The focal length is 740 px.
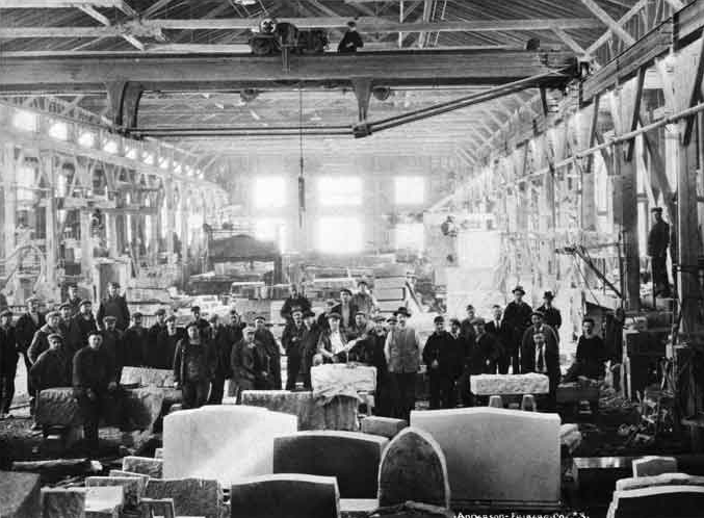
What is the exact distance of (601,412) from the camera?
11169 millimetres

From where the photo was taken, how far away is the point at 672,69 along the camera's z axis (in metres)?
9.89

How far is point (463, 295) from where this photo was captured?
65.5 feet

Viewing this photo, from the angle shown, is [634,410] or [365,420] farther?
[634,410]

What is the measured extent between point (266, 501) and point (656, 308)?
8.59 m

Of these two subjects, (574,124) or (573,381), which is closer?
(573,381)

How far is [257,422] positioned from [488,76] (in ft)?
15.4

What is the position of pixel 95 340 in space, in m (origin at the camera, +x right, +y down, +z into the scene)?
(-3.39, 1.08, 9.82)

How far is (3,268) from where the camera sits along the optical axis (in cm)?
1754

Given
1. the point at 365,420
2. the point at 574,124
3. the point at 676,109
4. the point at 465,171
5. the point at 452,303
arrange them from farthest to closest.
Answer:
the point at 465,171 → the point at 452,303 → the point at 574,124 → the point at 676,109 → the point at 365,420

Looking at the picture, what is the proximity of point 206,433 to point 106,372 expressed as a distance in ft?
10.9

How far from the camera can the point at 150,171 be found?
2952 centimetres

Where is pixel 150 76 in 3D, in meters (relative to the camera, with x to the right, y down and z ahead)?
(-2.33, -2.11, 8.62)

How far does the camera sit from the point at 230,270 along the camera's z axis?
27519mm

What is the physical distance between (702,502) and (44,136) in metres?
19.6

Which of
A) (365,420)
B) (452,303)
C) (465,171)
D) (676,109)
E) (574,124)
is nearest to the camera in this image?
(365,420)

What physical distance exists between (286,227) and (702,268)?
33.4m

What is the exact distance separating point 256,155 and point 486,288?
22.9 meters

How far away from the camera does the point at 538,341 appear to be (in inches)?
412

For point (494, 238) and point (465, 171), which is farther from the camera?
point (465, 171)

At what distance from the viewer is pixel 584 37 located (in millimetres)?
16653

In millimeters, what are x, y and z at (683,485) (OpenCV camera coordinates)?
(2254, 1537, 5057)

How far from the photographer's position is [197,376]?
10.3 metres
